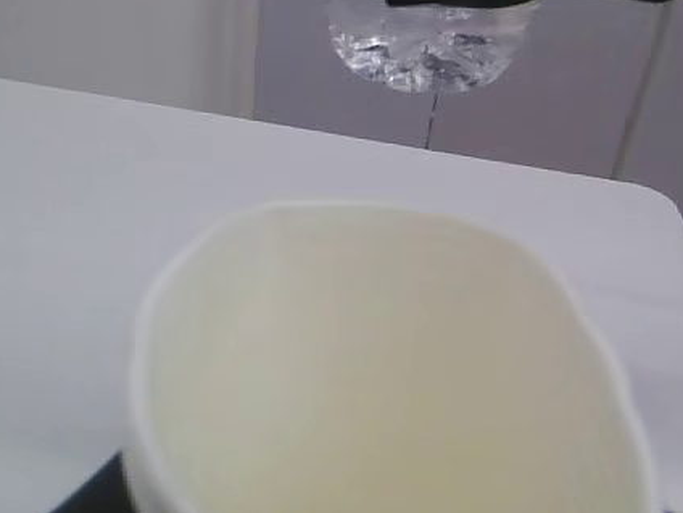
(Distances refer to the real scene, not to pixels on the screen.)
The distance separating point x=532, y=207 and point x=86, y=104 is roughly 312 millimetres.
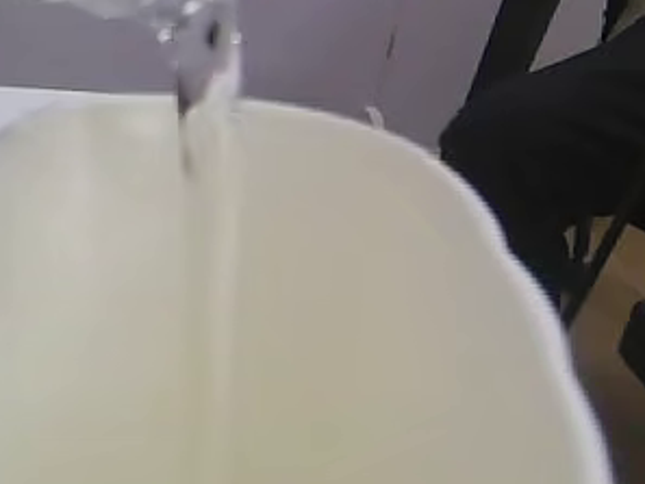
The distance separating point x=66, y=57 and point x=79, y=83 is roughly 49 millimetres.
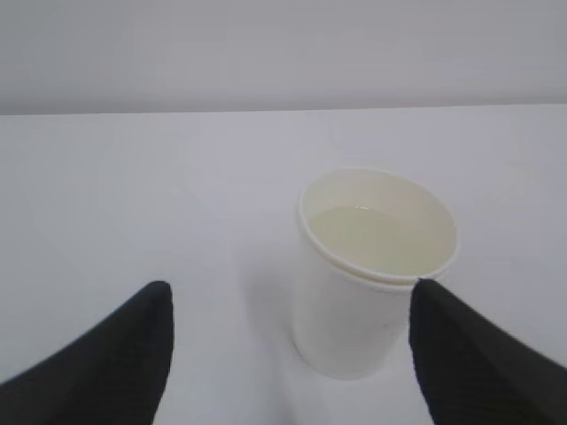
The distance separating the cup at x=372, y=284 and point x=213, y=311 is roughly 104 millimetres.
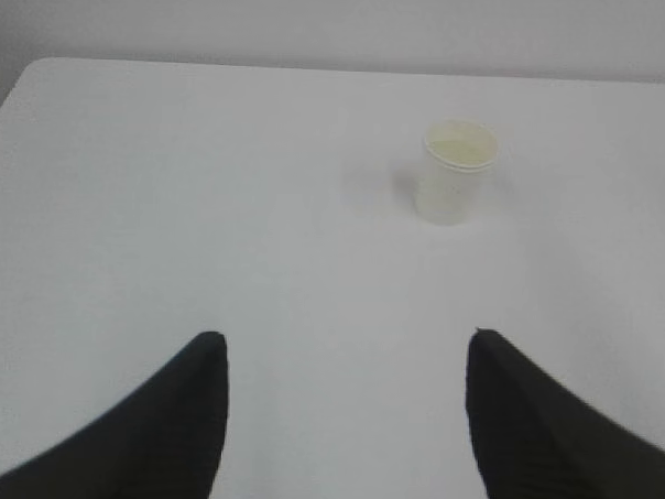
The distance separating point x=10, y=275 and the paper cup at x=458, y=172 is roughly 388 millimetres.
